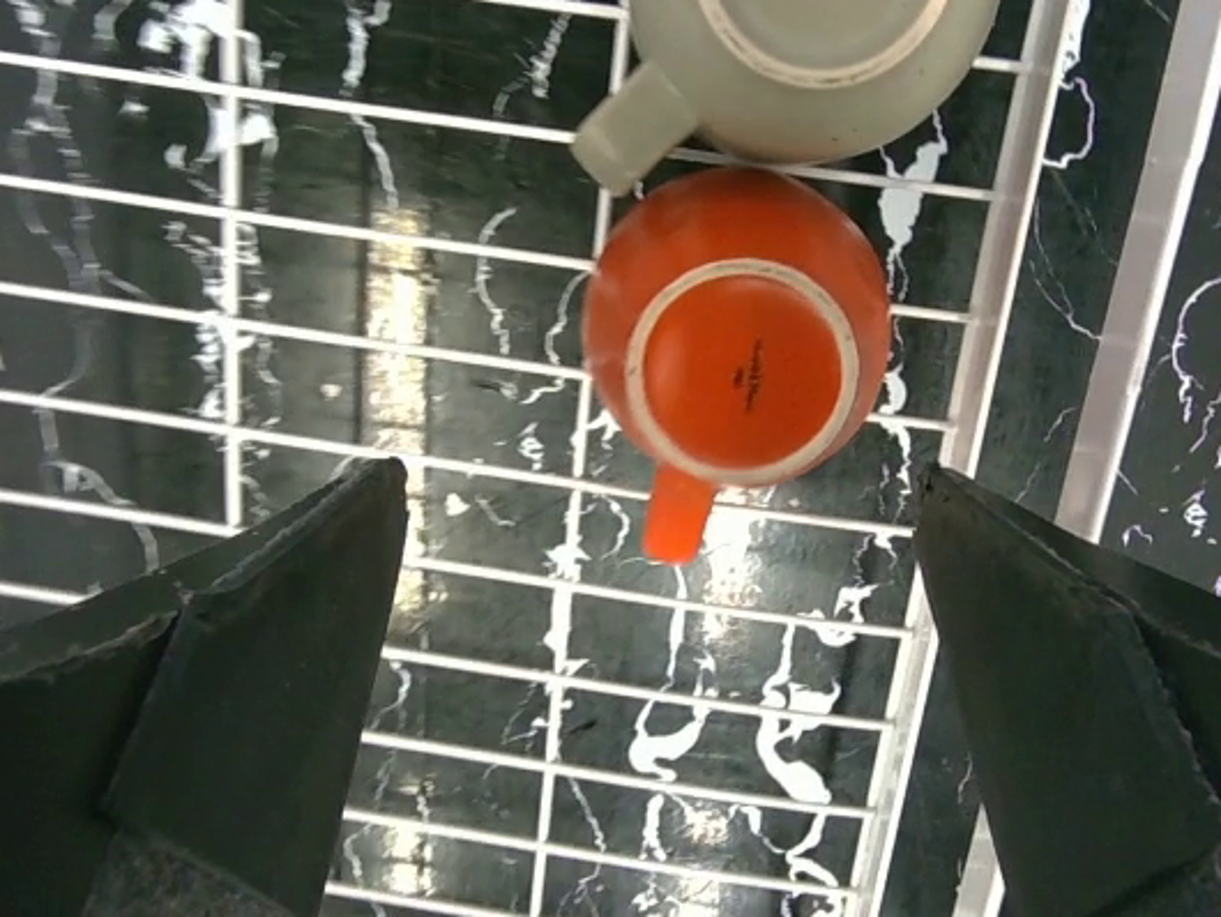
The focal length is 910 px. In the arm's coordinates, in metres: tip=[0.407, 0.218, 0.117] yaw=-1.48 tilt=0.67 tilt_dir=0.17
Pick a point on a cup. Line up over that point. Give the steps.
Cup: at (736, 330)
Spot straight below the gripper: (658, 474)
Error right in the picture ≈ 0.013 m
Error up in the picture ≈ 0.026 m
Picture right, in the arm's axes = (cos(yaw), sin(yaw)) = (cos(-1.48), sin(-1.48)) = (0.091, -0.996)
Picture up, in the arm's axes = (-sin(yaw), cos(yaw)) = (0.996, 0.091)
Move = error right * picture right + error up * picture up = 0.013 * (0.091, -0.996) + 0.026 * (0.996, 0.091) = (0.027, -0.011) m
New position = tip + move = (0.407, 0.218) + (0.027, -0.011) = (0.434, 0.207) m
Distance to move = sqrt(0.027^2 + (-0.011)^2) = 0.029 m
Lined up already (within 0.02 m)? 0.029 >= 0.02, so no
